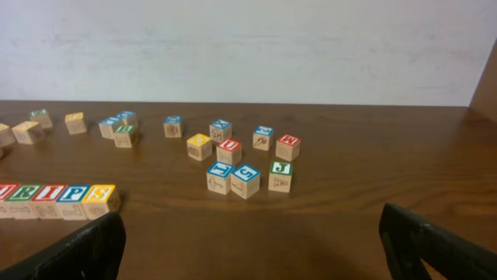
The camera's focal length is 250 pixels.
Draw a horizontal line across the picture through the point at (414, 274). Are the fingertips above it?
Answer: yes
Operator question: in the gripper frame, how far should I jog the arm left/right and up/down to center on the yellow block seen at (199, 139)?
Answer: 79 millimetres left, 103 millimetres down
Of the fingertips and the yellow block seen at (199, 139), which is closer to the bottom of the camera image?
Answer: the fingertips
